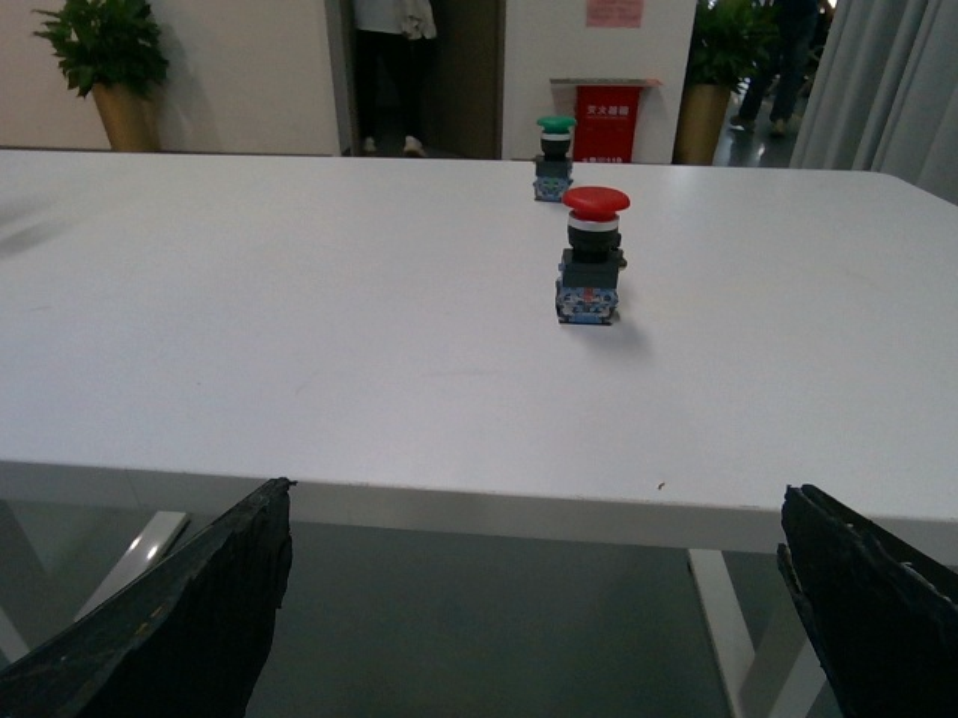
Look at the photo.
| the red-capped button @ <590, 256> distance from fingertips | 25.3 cm |
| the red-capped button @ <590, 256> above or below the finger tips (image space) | above |
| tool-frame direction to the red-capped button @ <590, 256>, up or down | down |
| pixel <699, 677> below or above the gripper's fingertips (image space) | below |
